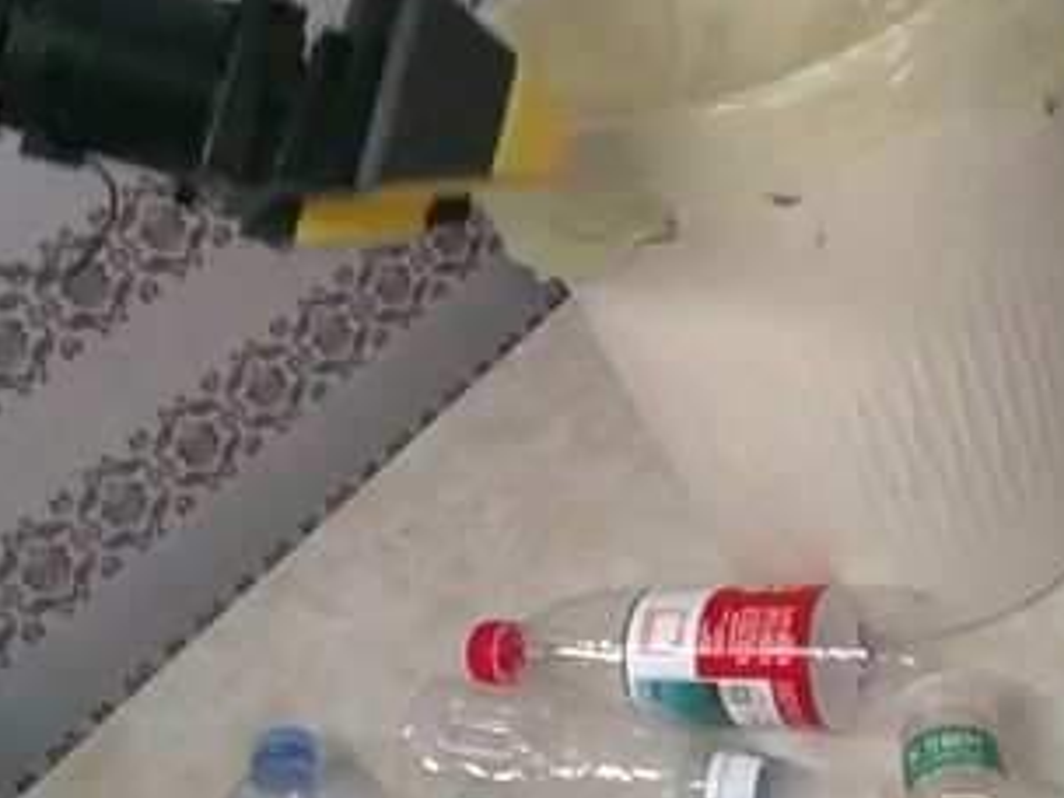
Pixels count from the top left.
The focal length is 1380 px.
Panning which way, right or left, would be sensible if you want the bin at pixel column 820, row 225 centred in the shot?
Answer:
right
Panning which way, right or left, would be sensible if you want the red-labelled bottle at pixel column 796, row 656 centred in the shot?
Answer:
right
